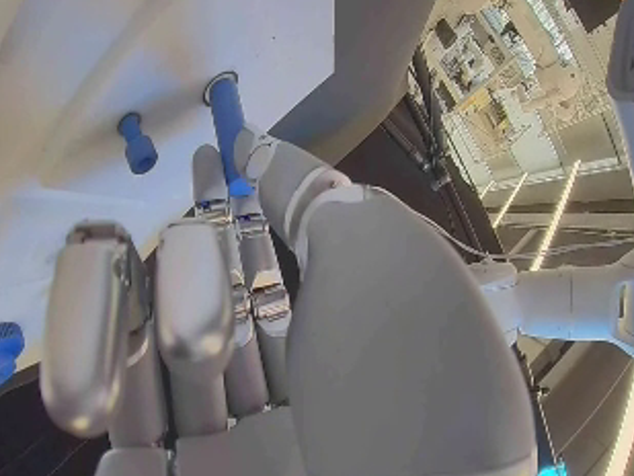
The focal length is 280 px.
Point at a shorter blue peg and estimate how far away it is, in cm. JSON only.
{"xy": [138, 140], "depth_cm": 10.4}
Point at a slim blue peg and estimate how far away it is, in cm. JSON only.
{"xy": [224, 128], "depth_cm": 13.1}
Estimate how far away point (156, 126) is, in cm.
12.7
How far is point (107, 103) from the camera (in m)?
0.092
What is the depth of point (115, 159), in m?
0.120
